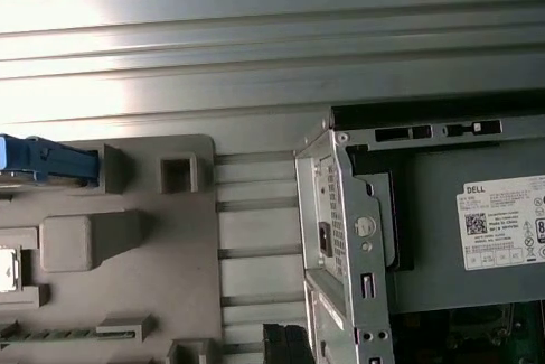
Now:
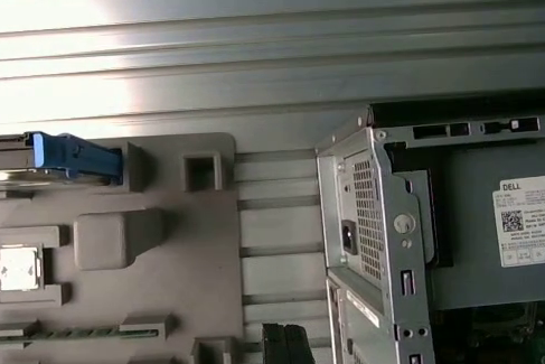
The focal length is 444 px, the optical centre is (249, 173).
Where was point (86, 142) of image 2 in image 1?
[57, 145]
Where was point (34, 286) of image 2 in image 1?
[11, 287]
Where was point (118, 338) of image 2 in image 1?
[95, 340]
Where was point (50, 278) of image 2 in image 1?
[29, 279]
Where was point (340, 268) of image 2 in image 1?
[318, 270]
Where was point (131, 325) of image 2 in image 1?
[108, 326]
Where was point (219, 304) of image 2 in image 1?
[198, 305]
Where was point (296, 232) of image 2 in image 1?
[274, 234]
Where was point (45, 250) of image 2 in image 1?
[23, 251]
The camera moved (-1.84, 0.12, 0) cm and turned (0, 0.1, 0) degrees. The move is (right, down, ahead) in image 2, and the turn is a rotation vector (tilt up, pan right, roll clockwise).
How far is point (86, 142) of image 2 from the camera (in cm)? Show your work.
In image 1: (57, 145)
Lens distortion: small
With the camera's turn undone = (57, 145) rotated by (0, -0.1, 0) degrees = (56, 145)
Disparity in x = 56 - 86 = -30 px
Pixels from centre = 56 - 249 = -193 px
Depth = (focal length * move right - pixels from centre * move ahead) / disparity = (444 * (-1.84) - (-193) * 0) / (-30) = (-816.96 - 0) / (-30) = -816.96 / (-30) = 27.2 cm
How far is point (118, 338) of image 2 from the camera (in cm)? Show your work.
In image 1: (95, 340)
Lens distortion: small
With the camera's turn undone = (95, 340) rotated by (0, -0.1, 0) degrees = (94, 340)
Disparity in x = 94 - 118 = -24 px
Pixels from centre = 94 - 249 = -155 px
Depth = (focal length * move right - pixels from centre * move ahead) / disparity = (444 * (-1.84) - (-155) * 0) / (-24) = (-816.96 - 0) / (-24) = -816.96 / (-24) = 34.0 cm
